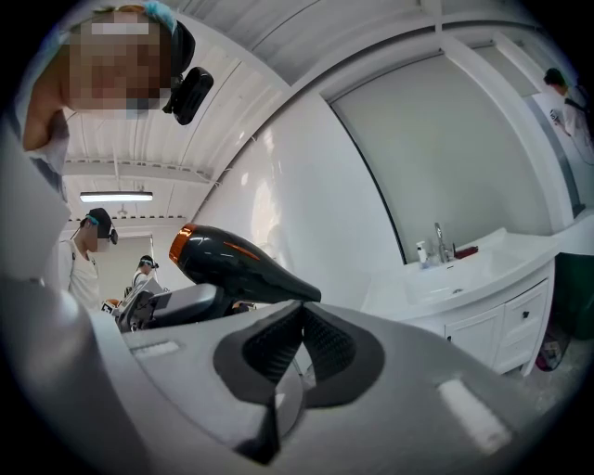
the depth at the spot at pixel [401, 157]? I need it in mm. That's 897 mm.
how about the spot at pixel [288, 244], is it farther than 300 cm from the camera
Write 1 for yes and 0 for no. 0
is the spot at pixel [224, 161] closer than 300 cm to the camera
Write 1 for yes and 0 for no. 1
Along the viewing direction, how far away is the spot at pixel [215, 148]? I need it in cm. Looks like 176 cm.
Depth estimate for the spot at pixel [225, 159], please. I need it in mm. Depth: 1830 mm.
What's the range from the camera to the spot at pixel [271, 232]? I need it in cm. The depth is 154 cm.
